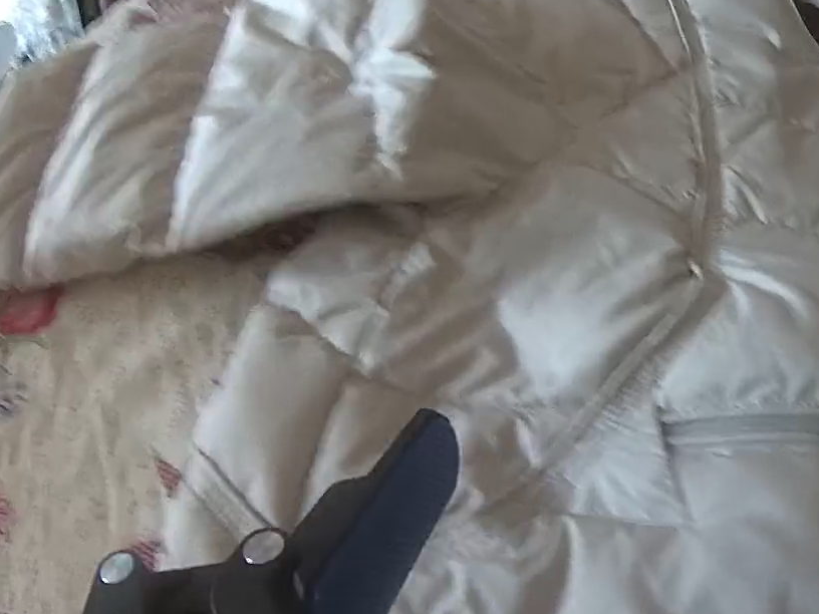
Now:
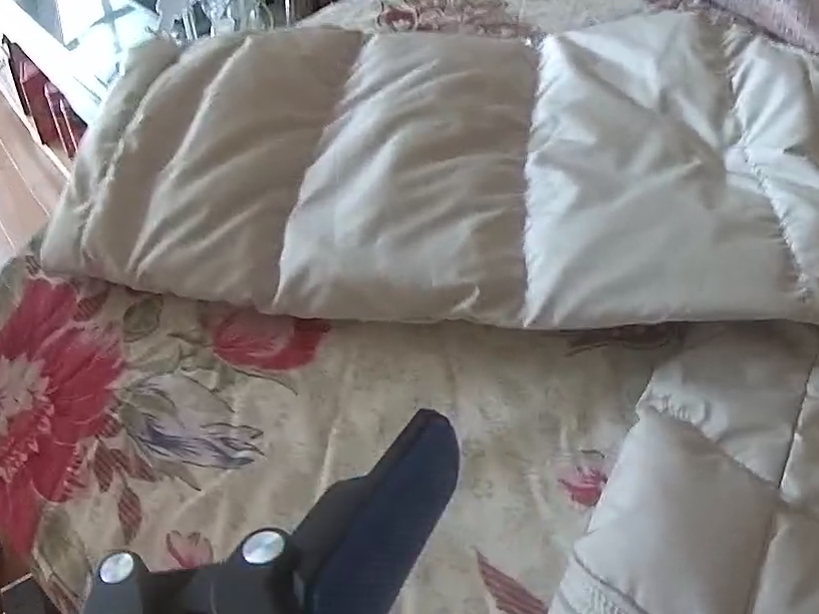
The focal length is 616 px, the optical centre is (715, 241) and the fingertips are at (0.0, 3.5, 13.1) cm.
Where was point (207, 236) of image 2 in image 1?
out of view
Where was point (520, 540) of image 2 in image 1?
[180, 435]
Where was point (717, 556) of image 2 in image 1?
[279, 425]
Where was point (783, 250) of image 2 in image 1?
[366, 137]
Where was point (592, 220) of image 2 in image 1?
[220, 150]
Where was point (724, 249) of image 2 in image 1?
[310, 147]
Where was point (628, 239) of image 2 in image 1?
[239, 158]
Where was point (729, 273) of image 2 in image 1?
[309, 167]
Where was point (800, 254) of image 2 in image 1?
[384, 138]
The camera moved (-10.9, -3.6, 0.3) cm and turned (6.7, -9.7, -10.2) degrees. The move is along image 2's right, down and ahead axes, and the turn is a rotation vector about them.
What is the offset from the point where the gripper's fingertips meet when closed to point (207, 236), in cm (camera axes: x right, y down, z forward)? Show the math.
Match in image 1: out of view, so can't triangulate
Depth by eye ≈ 16.2 cm
Right of the camera ≈ -17.9 cm
Down from the camera ≈ -0.2 cm
Offset = (right, down, depth) - fingertips = (-17.9, -0.2, 16.2) - (0.0, 3.5, 13.1) = (-17.9, -3.7, 3.1) cm
Is that point where the fingertips would close? no
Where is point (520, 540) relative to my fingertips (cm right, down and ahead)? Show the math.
Match in image 1: (180, 435)
Lens distortion: too large to triangulate
Depth by eye ≈ 16.5 cm
Right of the camera ≈ -5.9 cm
Down from the camera ≈ 9.1 cm
Offset = (right, down, depth) - fingertips = (-5.9, 9.1, 16.5) - (0.0, 3.5, 13.1) = (-5.9, 5.6, 3.4) cm
Is that point where the fingertips would close? no
